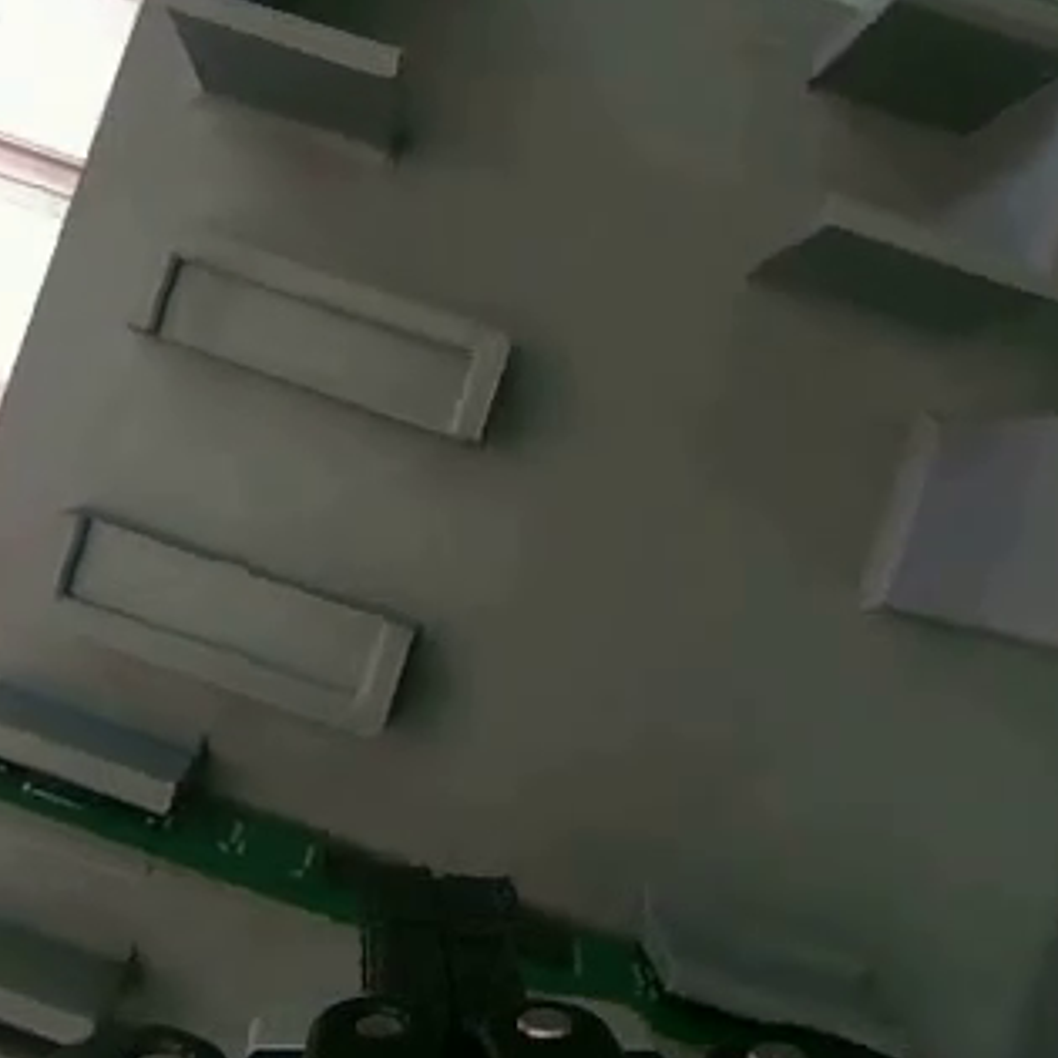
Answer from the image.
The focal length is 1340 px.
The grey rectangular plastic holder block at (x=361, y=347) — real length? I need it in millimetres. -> approximately 55mm
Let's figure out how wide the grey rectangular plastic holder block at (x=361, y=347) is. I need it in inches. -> approximately 0.7in
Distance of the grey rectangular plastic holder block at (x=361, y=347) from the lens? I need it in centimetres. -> approximately 20.6cm
